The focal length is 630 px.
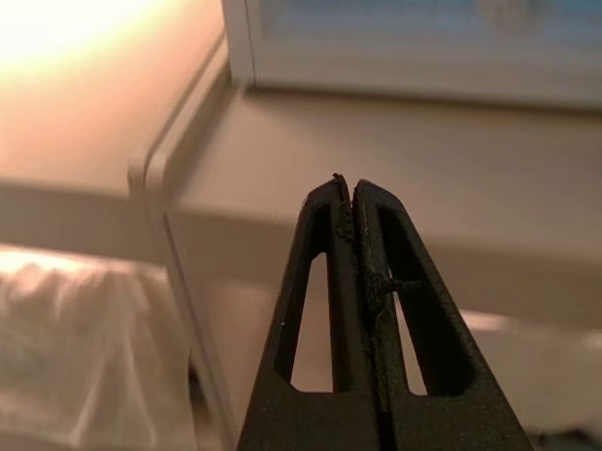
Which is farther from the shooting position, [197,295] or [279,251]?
[197,295]

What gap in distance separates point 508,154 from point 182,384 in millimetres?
568

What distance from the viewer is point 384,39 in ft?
1.810

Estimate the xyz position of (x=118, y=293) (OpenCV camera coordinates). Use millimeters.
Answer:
(-238, 88, 822)

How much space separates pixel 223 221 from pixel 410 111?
7.72 inches

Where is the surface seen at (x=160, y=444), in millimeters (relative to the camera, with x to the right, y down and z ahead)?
(-196, 305, 876)

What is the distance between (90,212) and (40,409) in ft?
1.703

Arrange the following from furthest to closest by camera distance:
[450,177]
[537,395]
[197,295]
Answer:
1. [537,395]
2. [197,295]
3. [450,177]

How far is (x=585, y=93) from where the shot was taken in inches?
20.77

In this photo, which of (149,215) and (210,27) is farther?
(210,27)

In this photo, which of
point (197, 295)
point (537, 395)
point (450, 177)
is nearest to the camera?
point (450, 177)

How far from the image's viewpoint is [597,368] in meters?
0.703

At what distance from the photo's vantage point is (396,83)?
0.556 meters

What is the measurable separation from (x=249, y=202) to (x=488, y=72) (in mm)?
230

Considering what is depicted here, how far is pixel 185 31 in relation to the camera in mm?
687

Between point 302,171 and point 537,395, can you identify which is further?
point 537,395

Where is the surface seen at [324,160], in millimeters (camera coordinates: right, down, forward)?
(19, -53, 523)

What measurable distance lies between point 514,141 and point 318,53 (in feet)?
0.595

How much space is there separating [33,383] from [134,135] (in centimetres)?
54.1

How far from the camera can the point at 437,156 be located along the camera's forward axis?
1.704ft

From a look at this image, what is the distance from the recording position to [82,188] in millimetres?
513

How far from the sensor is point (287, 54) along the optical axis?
557 mm

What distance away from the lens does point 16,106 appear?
1.971ft
